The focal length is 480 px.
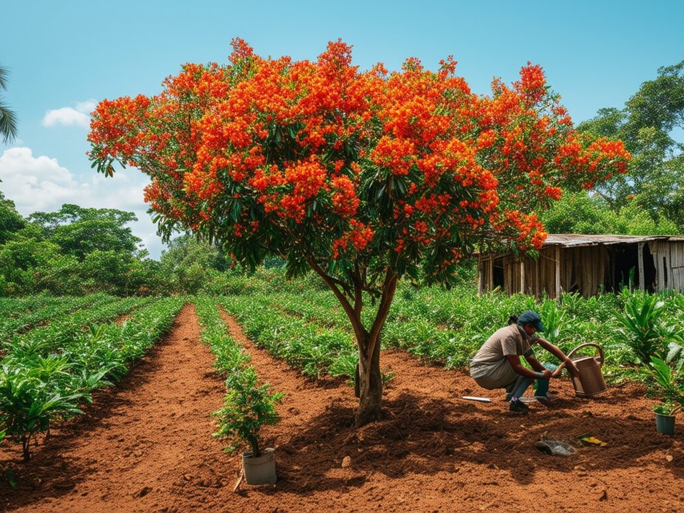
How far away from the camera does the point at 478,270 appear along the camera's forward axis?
62.5 ft

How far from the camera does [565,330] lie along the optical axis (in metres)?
7.64

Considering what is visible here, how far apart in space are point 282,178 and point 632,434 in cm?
390

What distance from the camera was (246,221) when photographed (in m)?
4.44

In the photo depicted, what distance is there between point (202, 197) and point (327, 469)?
2768 millimetres

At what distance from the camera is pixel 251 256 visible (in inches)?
181

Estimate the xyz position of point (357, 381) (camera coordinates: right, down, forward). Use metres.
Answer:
(0.21, 1.62, 6.27)

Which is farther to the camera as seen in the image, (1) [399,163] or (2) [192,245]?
(2) [192,245]

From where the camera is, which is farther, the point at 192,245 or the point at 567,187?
the point at 192,245

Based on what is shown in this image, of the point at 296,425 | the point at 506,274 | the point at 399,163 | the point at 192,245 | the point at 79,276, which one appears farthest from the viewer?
the point at 192,245

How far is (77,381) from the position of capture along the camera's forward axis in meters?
6.28

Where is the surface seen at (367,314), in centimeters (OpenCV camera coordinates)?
(70, 157, 1293)

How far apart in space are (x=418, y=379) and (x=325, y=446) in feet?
9.14

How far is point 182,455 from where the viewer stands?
5.18 m

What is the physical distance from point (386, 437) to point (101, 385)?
503 centimetres

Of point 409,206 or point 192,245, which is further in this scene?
point 192,245

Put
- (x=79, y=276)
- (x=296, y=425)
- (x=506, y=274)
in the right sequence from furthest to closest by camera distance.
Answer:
(x=79, y=276)
(x=506, y=274)
(x=296, y=425)

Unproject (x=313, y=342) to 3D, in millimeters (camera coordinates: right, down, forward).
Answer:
(-524, 1606, 9068)

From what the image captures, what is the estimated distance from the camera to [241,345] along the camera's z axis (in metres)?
12.4

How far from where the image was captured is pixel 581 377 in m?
5.43

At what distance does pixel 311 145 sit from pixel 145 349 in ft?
28.4

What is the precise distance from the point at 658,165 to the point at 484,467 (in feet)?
101

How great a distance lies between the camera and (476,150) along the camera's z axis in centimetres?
539
